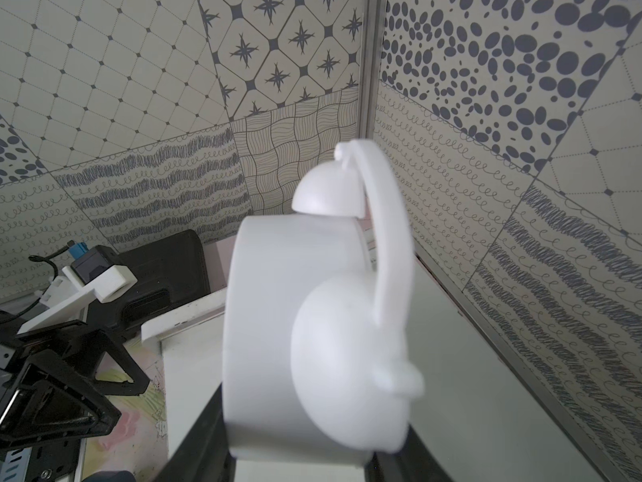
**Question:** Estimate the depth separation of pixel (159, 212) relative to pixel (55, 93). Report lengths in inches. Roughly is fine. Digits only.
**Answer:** 8

